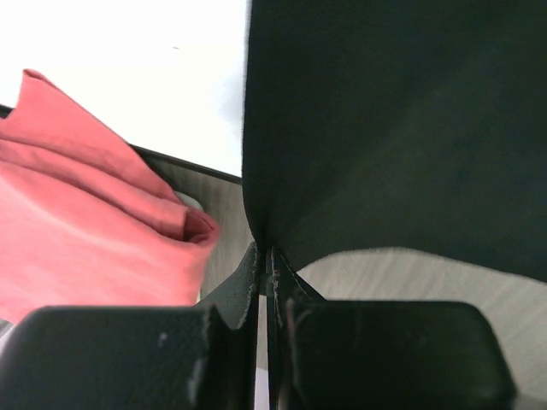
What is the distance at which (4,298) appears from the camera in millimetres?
304

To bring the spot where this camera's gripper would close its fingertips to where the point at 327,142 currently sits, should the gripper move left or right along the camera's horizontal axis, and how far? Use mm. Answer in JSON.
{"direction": "right", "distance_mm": 33}

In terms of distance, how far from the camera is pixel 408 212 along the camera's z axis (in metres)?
0.208

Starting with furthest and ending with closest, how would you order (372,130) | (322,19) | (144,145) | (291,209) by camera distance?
(144,145) → (291,209) → (372,130) → (322,19)

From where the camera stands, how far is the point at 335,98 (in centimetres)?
17.1

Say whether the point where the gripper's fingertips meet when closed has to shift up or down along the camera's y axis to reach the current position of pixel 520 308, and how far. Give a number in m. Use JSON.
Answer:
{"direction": "down", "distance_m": 0.051}

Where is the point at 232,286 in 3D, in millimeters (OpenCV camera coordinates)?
(-12, 22, 94)

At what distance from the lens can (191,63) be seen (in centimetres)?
18.0

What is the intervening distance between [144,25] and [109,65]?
3.7cm

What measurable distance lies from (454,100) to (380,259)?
0.372 feet

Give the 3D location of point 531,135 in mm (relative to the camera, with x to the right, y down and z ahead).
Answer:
(128, -36, 166)

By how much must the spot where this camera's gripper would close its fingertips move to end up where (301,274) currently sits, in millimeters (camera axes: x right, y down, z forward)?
(25, 36, 118)

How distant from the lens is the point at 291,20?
0.501 ft

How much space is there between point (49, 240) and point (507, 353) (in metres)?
0.353

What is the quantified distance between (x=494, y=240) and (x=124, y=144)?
244 mm

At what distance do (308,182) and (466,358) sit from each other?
0.168 m

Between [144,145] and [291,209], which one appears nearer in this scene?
[291,209]

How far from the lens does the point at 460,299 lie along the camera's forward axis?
236 millimetres

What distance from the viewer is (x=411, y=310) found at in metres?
0.035

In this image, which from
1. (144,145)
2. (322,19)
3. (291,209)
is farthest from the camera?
(144,145)

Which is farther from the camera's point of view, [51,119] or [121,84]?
[51,119]

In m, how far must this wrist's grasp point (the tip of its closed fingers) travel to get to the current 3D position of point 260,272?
0.043

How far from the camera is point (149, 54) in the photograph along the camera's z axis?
183 millimetres

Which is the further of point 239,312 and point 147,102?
point 147,102

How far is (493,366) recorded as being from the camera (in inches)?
1.24

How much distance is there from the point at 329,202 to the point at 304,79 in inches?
2.97

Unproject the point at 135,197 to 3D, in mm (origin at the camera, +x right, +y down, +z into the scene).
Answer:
(-87, -6, 211)
